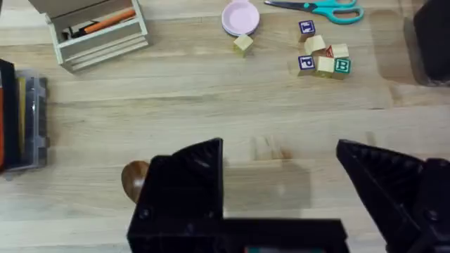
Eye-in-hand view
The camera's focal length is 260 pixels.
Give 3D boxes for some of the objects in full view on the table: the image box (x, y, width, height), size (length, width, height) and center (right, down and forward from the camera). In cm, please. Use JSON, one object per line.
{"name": "clear plastic case", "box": [5, 70, 44, 101], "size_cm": [20.8, 6.7, 3.1], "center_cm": [-38.6, -1.7, 51.0]}

